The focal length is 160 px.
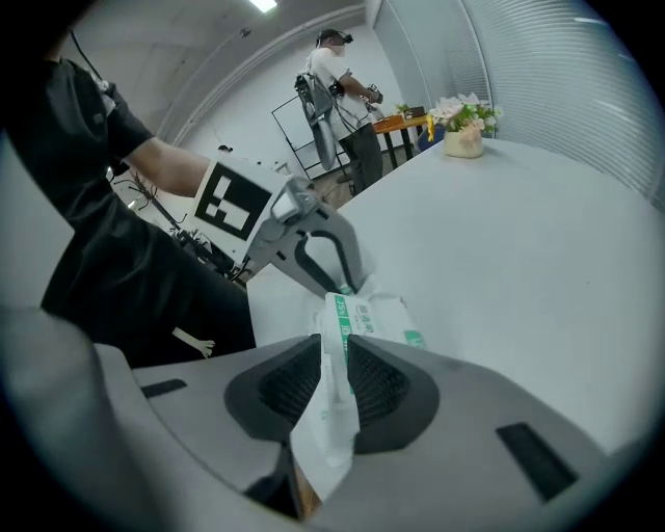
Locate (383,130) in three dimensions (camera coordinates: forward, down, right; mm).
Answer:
(1285, -1331, 501)

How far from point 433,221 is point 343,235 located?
199mm

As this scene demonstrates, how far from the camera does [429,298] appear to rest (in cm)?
18.2

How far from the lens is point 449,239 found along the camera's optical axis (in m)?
0.221

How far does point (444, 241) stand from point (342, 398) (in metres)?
0.255

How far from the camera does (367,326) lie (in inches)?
5.99

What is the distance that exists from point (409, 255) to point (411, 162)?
41.6 centimetres

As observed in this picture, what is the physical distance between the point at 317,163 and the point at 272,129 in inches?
50.46

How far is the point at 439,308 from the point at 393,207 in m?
0.246

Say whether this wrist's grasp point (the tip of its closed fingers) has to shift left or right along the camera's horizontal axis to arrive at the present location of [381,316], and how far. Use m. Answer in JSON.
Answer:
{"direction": "right", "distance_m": 0.058}

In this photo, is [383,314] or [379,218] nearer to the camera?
[383,314]

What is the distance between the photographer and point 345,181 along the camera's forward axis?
2.902 meters

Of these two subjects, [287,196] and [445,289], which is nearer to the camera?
[287,196]

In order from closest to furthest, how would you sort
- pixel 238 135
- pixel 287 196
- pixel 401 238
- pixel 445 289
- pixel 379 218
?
pixel 287 196 → pixel 445 289 → pixel 401 238 → pixel 379 218 → pixel 238 135

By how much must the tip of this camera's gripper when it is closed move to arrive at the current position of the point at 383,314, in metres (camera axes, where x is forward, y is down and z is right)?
(0.056, 0.005, 0.061)

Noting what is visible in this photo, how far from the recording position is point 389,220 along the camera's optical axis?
0.312 meters

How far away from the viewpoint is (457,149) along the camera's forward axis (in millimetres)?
342

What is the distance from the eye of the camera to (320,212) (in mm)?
162

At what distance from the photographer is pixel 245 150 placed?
2.859 m

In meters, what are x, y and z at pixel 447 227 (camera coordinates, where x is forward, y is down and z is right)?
(0.238, -0.060, 0.197)

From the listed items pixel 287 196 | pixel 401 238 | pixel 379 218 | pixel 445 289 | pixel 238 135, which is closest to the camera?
pixel 287 196

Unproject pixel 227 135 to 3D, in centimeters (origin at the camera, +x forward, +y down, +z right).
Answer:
(255.8, -284.2, -242.7)

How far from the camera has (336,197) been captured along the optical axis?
2597 mm

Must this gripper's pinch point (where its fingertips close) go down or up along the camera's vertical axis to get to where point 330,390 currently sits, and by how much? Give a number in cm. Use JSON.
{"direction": "down", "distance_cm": 6.9}

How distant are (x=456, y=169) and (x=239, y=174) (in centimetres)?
50.1

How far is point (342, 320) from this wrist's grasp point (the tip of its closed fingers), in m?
0.051
